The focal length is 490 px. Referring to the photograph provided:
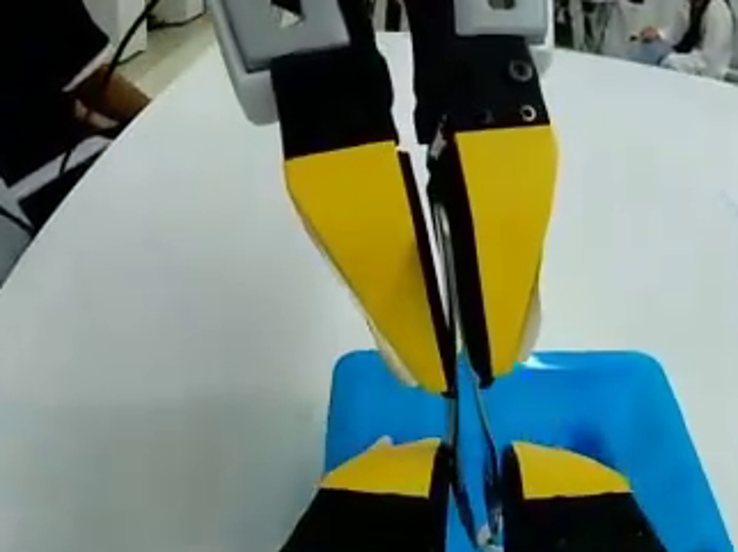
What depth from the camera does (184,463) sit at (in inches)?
7.43

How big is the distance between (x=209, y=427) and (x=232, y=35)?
0.168 m

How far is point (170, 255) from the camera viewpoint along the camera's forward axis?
0.947 ft

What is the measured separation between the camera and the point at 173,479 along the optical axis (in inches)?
7.17

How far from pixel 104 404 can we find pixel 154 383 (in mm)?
29

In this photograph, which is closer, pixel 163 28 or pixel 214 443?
pixel 214 443

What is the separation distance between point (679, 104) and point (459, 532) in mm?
650

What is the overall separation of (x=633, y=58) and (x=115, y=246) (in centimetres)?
218.1

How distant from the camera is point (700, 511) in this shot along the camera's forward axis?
0.117 m

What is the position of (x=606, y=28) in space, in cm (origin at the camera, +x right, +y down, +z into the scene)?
(109.1, -118.6, 189.1)

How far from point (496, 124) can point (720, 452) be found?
20.7 centimetres

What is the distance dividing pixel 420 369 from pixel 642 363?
12.2cm

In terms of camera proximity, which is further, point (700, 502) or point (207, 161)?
point (207, 161)

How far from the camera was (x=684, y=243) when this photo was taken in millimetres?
304

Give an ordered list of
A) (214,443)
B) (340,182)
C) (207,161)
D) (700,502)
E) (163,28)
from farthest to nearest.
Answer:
(163,28) > (207,161) > (214,443) > (700,502) > (340,182)

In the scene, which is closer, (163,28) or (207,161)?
(207,161)

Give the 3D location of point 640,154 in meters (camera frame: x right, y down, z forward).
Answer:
(0.265, -0.119, 0.413)

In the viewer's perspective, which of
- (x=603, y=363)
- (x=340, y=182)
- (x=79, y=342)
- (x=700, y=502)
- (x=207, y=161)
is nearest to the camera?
(x=340, y=182)

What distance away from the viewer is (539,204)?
8.6cm

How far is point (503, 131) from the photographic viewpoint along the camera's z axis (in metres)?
0.086

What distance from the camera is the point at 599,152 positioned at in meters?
0.408

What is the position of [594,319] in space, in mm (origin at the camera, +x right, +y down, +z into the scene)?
(126, 27, 252)

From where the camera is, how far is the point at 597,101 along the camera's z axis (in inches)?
20.22
